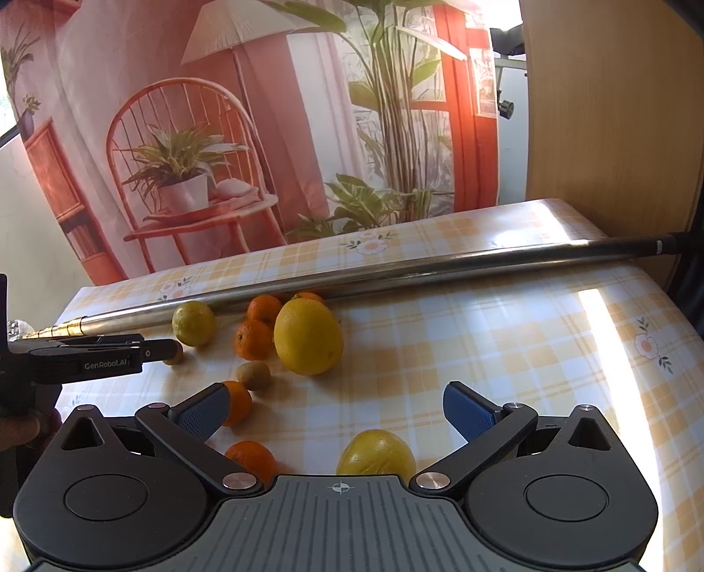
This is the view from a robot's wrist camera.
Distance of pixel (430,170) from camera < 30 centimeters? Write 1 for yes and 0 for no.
0
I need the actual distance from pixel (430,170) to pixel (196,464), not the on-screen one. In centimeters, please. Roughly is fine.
68 centimeters
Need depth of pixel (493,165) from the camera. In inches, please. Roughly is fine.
23 inches
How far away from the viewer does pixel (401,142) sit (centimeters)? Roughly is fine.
59 centimeters
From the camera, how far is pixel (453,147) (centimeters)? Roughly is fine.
58 centimeters
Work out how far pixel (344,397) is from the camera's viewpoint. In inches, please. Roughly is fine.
10 inches
